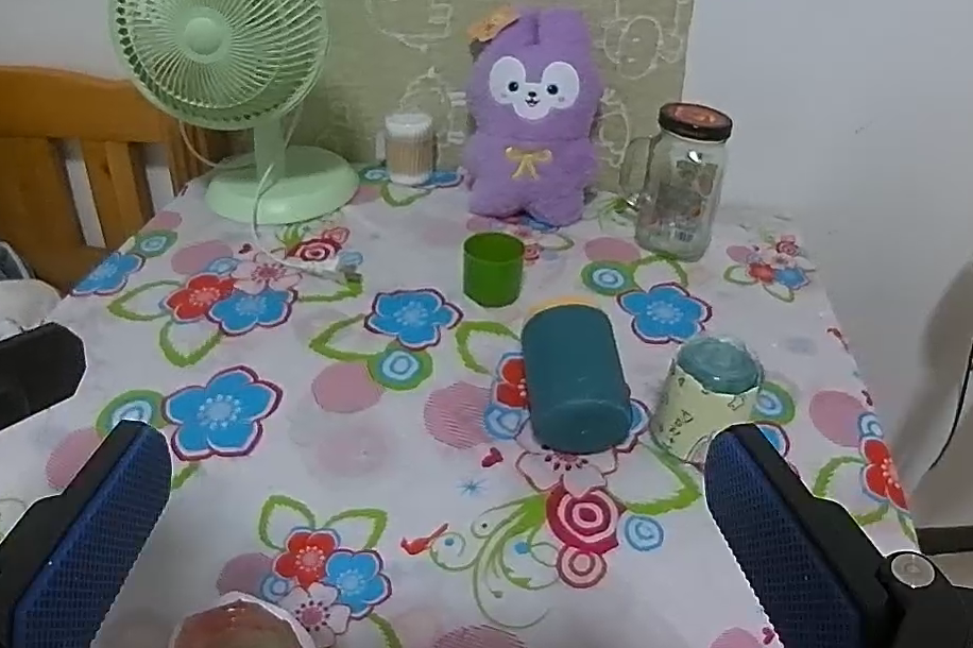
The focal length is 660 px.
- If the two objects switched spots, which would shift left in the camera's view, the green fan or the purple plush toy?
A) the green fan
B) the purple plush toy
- B
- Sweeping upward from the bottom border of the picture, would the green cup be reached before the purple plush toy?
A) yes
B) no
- A
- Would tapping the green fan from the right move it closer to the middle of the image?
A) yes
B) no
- B
